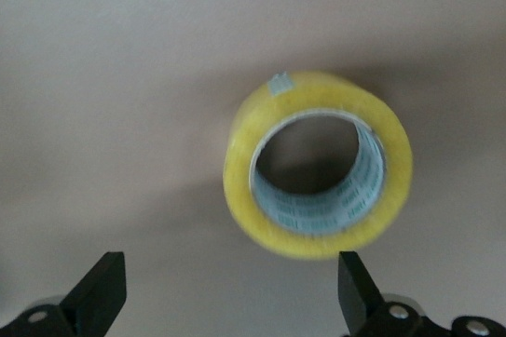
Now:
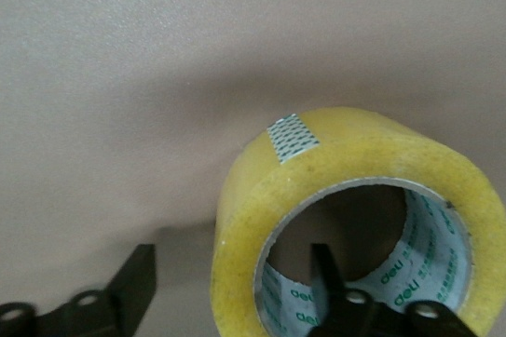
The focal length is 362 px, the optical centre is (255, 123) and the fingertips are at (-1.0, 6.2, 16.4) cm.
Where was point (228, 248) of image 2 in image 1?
[235, 146]
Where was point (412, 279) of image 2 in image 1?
[355, 189]
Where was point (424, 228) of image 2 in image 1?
[366, 156]
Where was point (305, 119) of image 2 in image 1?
[290, 74]
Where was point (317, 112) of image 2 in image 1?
[299, 71]
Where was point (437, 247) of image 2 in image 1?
[371, 166]
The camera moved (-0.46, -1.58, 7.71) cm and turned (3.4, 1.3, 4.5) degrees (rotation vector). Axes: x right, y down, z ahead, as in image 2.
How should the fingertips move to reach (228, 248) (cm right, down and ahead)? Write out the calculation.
In image 1: (235, 146)
Lens distortion: small
Corrected for the turn = (235, 146) rotated by (-3.4, -1.3, -4.5) degrees = (229, 170)
Shift in y = 170 − 248 = -78 px
Pixels from centre = 170 − 123 = 47 px
Depth = (focal length × move down − pixels from centre × move ahead) / shift = (362 × (-1.58) − 47 × 7.71) / (-78) = (-571.96 − 362.37) / (-78) = -934.33 / (-78) = 12.0 cm
Right of the camera = (x − centre x) × depth / focal length = (228 − 255) × 12.0 / 362 = -0.9 cm
Down from the camera = (y − centre y) × depth / focal length = (248 − 123) × 12.0 / 362 = 4.1 cm
From the fingertips = (right, down, depth) − fingertips = (-0.9, 4.1, 12.0) − (-1.0, 6.2, 16.4) = (0.1, -2.1, -4.4) cm
Between the fingers? no
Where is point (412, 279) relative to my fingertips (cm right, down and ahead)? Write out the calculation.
In image 1: (355, 189)
Lens distortion: small
Corrected for the turn = (355, 189) rotated by (-3.4, -1.3, -4.5) degrees = (353, 203)
Shift in y = 203 − 279 = -76 px
Pixels from centre = 203 − 123 = 80 px
Depth = (focal length × move down − pixels from centre × move ahead) / shift = (362 × (-1.58) − 80 × 7.71) / (-76) = (-571.96 − 616.8) / (-76) = -1188.76 / (-76) = 15.6 cm
Right of the camera ≈ 6.9 cm
Down from the camera ≈ 6.9 cm
From the fingertips = (right, down, depth) − fingertips = (6.9, 6.9, 15.6) − (-1.0, 6.2, 16.4) = (7.9, 0.7, -0.8) cm
Between the fingers? no
